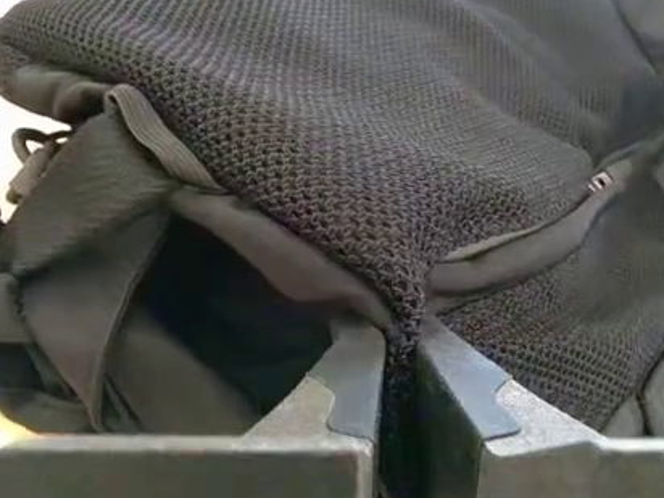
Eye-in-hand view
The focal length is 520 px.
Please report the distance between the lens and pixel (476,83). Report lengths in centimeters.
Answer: 18.4
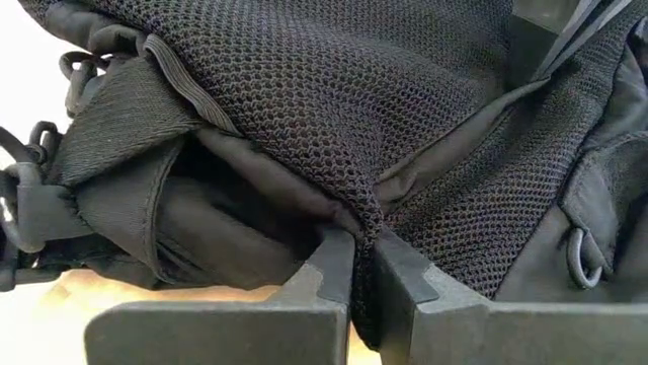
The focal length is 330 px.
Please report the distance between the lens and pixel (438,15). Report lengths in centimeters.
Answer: 14.6
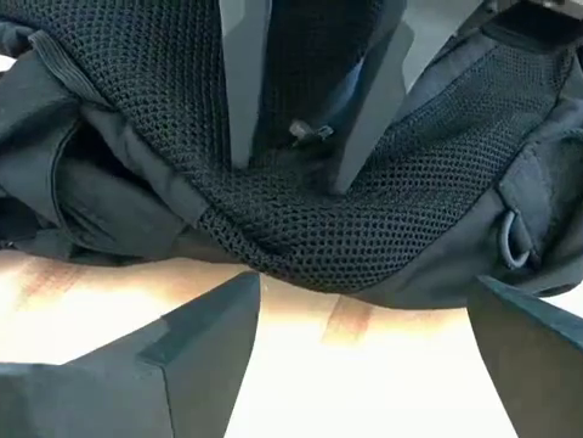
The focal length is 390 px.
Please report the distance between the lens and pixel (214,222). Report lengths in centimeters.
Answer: 12.9
